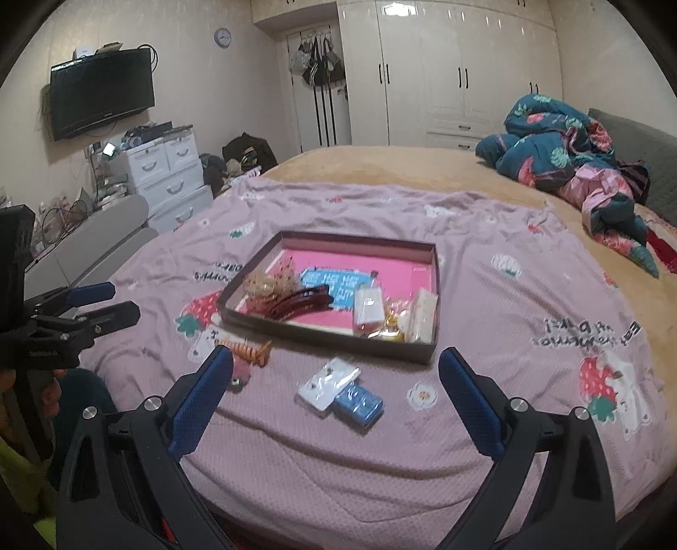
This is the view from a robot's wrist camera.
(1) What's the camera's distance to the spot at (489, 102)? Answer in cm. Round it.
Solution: approx. 180 cm
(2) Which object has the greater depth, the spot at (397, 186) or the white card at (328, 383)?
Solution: the spot at (397, 186)
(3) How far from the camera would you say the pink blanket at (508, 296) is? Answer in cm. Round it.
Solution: approx. 34 cm
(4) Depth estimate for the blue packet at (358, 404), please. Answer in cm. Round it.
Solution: approx. 23 cm
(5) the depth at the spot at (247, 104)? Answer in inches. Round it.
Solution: approx. 87 in
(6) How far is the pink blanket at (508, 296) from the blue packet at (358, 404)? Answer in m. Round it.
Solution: approx. 0.29 m
